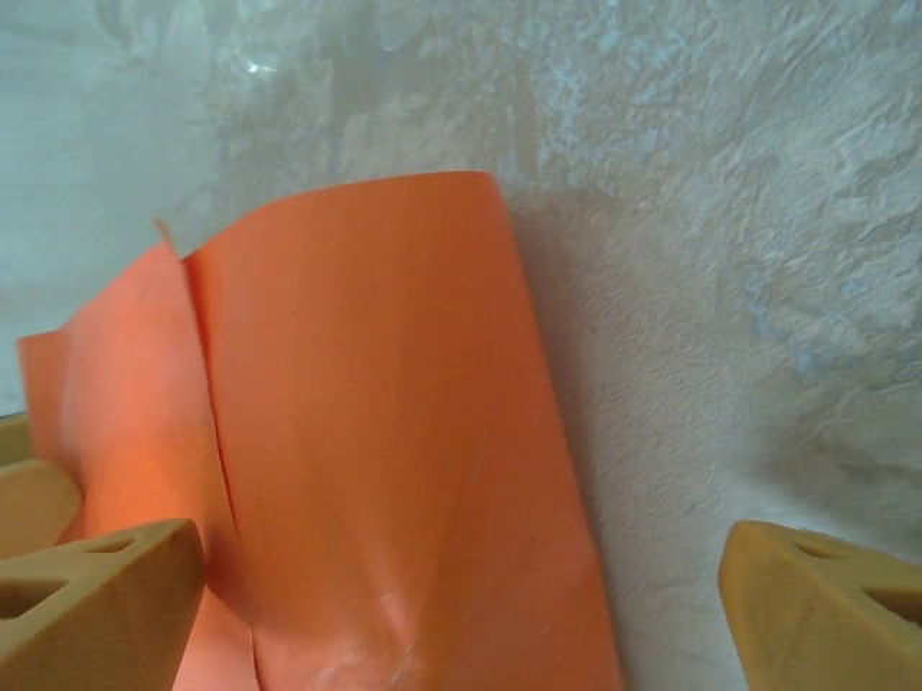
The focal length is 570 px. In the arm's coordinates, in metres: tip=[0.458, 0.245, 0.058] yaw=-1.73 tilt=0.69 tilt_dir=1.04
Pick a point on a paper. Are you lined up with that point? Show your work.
Paper: pixel (353, 344)
Going straight down, the gripper lands at: (461, 546)
Error right in the picture ≈ -0.013 m
Error up in the picture ≈ 0.034 m
Picture right, in the arm's axes = (cos(yaw), sin(yaw)) = (cos(-1.73), sin(-1.73)) = (-0.159, -0.987)
Picture up, in the arm's axes = (-sin(yaw), cos(yaw)) = (0.987, -0.159)
Move = error right * picture right + error up * picture up = -0.013 * (-0.159, -0.987) + 0.034 * (0.987, -0.159) = (0.036, 0.007) m
Goal = tip + move = (0.458, 0.245) + (0.036, 0.007) = (0.494, 0.252) m
Distance to move = sqrt(0.036^2 + 0.007^2) = 0.037 m
Lined up (within 0.02 m)? 0.037 >= 0.02, so no
